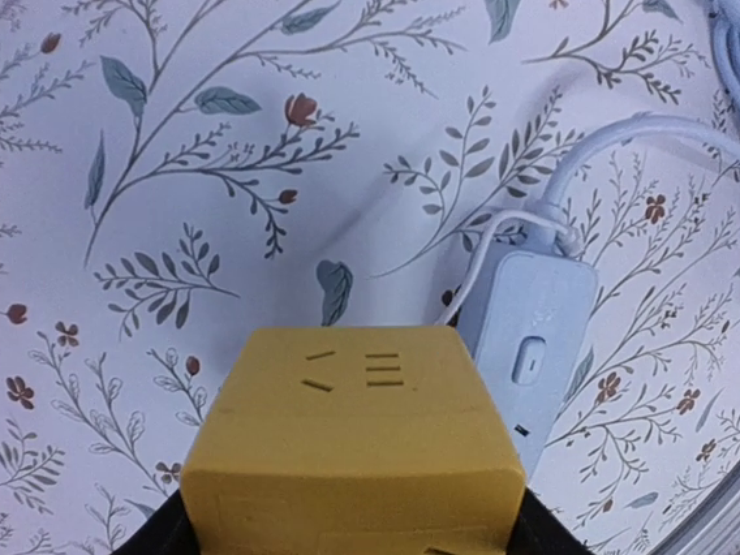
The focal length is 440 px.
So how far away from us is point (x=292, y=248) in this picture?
About 15.6 cm.
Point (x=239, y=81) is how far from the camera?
About 13.9 cm.
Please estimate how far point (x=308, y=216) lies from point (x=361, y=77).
About 5.3 cm.
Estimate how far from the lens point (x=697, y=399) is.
About 21.1 cm.
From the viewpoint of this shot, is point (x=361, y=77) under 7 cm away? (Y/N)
N.
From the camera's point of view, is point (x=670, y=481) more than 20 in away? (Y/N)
N.
